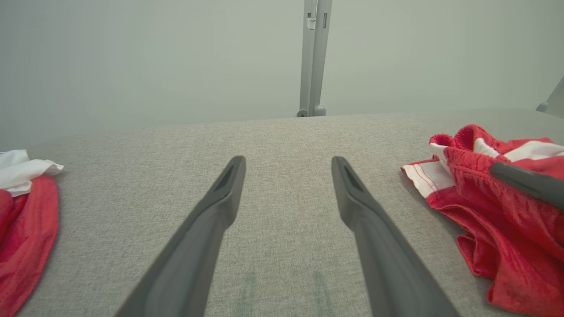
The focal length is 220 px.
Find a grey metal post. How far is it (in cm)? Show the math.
Pixel: (312, 57)
Endpoints: (301, 57), (325, 59)
Size in pixels = sqrt((325 - 301)**2 + (59 - 57)**2) = 24 px
True size ~ 7.1 cm
Distance from the camera = focal length * true size / size in pixels = 220 * 7.1 / 24 = 65.1 cm
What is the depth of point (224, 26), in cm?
52.4
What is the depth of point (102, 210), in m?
0.203
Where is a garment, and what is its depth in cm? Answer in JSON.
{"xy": [498, 220], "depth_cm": 14.6}
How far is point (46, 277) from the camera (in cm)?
15.2
